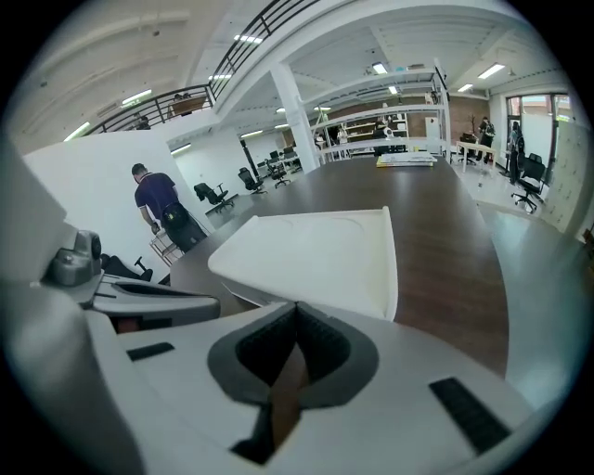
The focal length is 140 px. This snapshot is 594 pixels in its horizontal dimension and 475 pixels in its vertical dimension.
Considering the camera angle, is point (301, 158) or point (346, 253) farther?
point (301, 158)

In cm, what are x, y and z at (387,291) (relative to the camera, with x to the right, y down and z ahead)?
(7.4, 4.6, 9.7)

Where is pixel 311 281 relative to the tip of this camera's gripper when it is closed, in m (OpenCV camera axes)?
(0.022, -0.007, 0.026)

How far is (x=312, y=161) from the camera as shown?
2.343 m

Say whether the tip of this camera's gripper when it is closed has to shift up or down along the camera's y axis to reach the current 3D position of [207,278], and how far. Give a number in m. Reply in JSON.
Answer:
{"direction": "down", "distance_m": 0.058}

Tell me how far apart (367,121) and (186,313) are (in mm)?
7738

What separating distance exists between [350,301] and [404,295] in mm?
112

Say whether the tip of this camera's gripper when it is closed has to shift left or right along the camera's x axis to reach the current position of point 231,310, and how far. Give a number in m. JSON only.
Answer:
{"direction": "left", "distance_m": 0.105}

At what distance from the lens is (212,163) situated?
4.190m

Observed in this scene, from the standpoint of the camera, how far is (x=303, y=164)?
8.129 feet

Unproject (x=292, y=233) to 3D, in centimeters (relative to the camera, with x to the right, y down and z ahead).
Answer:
(-0.5, -0.3, 20.7)

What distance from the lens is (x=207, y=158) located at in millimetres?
4029

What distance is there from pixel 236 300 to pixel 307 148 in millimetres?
2610

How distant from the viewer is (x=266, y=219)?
27.5cm

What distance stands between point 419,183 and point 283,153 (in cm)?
698.4

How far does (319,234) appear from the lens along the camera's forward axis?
7.23 inches

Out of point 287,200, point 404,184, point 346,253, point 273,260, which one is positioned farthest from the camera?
point 287,200

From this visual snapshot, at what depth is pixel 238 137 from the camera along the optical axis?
463.5cm

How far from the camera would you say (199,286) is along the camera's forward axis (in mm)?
300

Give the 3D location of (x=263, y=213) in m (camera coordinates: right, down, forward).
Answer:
(-0.130, -0.084, 0.544)

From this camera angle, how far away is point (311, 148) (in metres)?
2.256

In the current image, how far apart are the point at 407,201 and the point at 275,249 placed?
14.25 inches

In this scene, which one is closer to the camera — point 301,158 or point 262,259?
point 262,259

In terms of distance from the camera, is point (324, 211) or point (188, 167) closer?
point (324, 211)

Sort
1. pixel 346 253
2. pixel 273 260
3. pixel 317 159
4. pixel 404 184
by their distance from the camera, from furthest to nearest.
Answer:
pixel 317 159 > pixel 404 184 > pixel 273 260 > pixel 346 253

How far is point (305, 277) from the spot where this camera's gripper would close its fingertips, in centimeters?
3.8

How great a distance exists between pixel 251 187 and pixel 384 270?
5.437 m
